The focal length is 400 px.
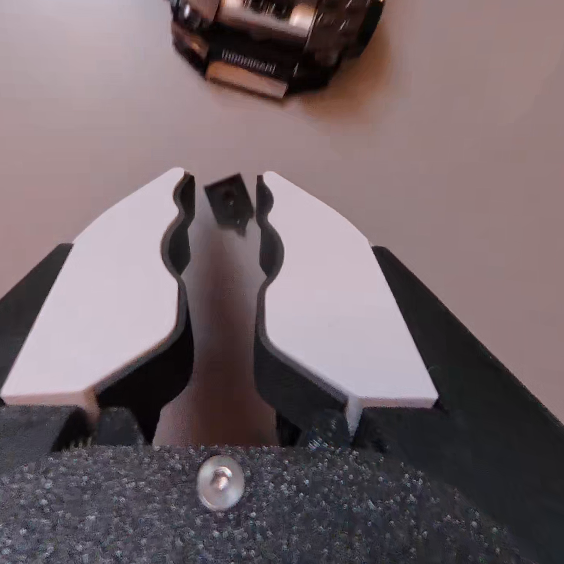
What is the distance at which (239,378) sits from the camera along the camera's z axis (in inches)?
6.92

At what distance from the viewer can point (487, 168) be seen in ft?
0.573

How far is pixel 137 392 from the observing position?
0.226ft

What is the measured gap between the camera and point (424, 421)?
0.225ft

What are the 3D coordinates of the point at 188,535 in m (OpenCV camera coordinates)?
(-0.011, 0.027, 0.050)

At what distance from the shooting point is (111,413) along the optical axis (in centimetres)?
6.1

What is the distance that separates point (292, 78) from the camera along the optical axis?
14.4 centimetres

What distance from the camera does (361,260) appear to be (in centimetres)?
9.4

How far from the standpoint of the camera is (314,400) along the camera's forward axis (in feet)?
0.240

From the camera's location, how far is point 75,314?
2.87 inches
